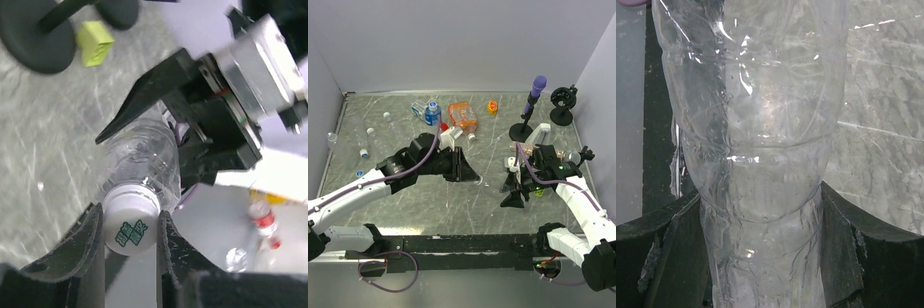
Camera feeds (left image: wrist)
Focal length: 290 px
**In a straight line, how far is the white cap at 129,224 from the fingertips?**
The fingertips are 34 millimeters from the white cap at 129,224.

